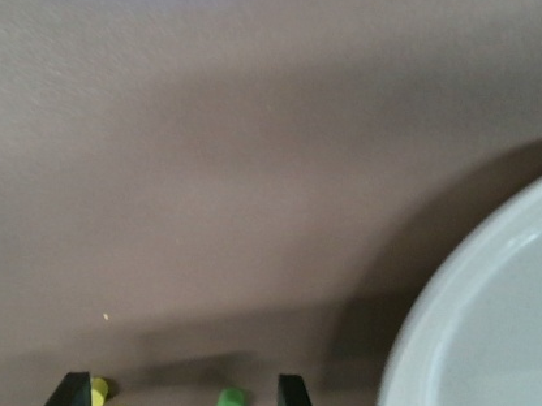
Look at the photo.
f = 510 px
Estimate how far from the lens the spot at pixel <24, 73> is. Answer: 14.9cm
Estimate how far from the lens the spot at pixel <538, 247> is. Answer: 16.7cm
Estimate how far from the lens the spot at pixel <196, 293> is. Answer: 16.9cm
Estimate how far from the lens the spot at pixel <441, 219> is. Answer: 16.8cm
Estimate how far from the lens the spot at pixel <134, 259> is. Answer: 16.5cm
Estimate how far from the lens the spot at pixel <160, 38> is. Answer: 15.0cm
